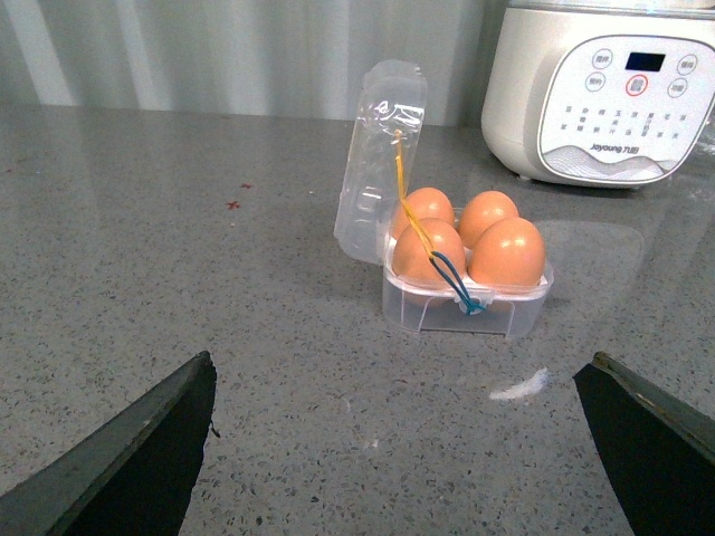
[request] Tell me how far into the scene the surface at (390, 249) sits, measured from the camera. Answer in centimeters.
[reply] ~26.7cm
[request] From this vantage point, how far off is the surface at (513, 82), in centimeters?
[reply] ~45.8cm
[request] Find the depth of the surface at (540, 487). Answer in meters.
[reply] ~0.184m
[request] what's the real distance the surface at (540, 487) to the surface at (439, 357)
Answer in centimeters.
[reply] ~8.2cm
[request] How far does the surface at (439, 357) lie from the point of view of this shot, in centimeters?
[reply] ~24.7cm
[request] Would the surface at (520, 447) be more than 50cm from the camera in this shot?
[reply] No
